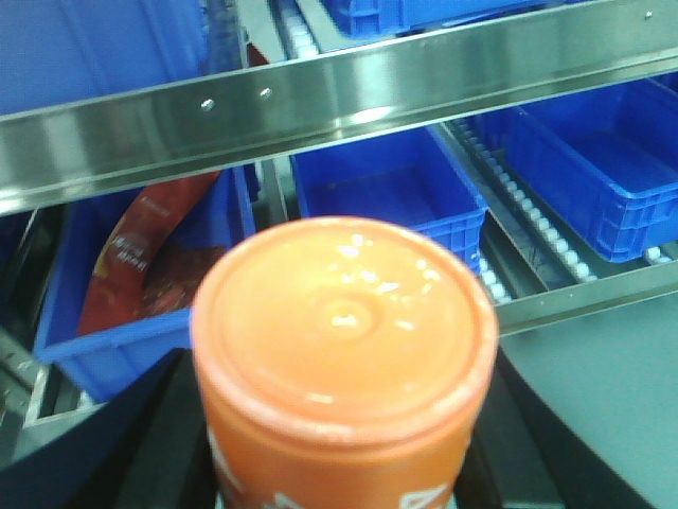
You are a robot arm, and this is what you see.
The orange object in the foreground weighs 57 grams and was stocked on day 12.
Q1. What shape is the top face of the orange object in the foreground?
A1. Round

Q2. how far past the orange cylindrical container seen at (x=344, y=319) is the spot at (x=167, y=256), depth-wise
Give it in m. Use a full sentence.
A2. The spot at (x=167, y=256) is more remote from the camera than the orange cylindrical container seen at (x=344, y=319) by 1.153 metres.

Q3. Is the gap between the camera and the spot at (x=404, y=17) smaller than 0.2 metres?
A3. No

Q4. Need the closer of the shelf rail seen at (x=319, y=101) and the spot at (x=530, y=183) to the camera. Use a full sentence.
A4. Between the shelf rail seen at (x=319, y=101) and the spot at (x=530, y=183), the one closer to the camera is the shelf rail seen at (x=319, y=101).

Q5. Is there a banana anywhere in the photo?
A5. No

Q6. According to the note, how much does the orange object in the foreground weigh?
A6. The orange object weighs 57 grams.

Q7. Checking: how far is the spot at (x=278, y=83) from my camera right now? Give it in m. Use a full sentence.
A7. From the lens, the spot at (x=278, y=83) is about 0.499 metres away.

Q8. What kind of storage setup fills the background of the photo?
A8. A metal rack holding plastic bins

